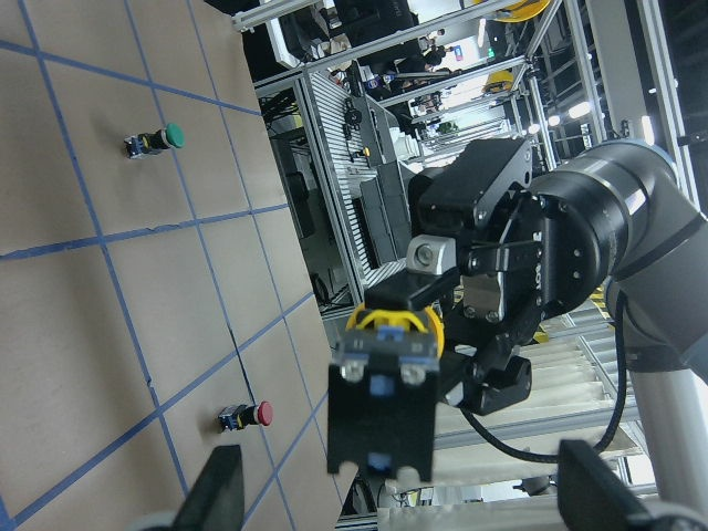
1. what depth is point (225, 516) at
126 millimeters
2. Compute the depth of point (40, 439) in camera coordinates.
515 millimeters
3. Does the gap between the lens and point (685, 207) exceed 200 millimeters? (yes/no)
Yes
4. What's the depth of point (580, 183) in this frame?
314 millimeters
